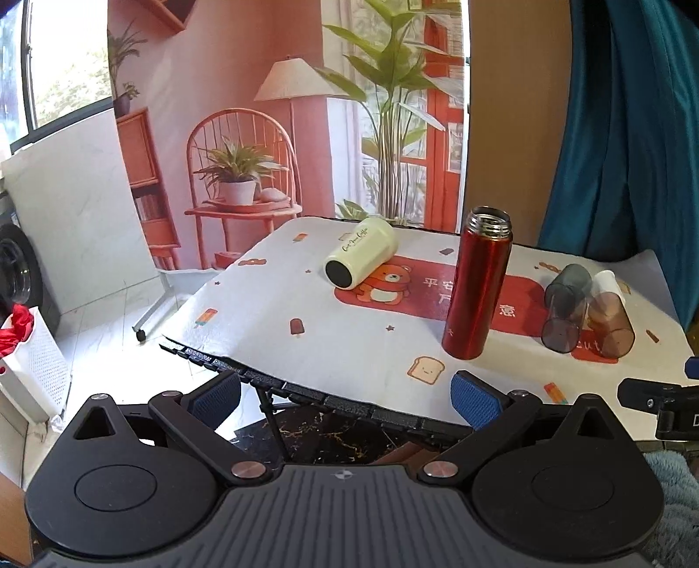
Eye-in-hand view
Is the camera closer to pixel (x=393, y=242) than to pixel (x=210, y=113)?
Yes
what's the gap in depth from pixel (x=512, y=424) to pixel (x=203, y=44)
Just about 635 millimeters.
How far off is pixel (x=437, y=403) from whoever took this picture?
Looks like 368 millimeters.
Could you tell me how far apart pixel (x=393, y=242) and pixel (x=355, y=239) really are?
Roughly 79 millimeters in a straight line.
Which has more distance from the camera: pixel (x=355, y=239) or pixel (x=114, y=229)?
Pixel (x=114, y=229) is the farther one.
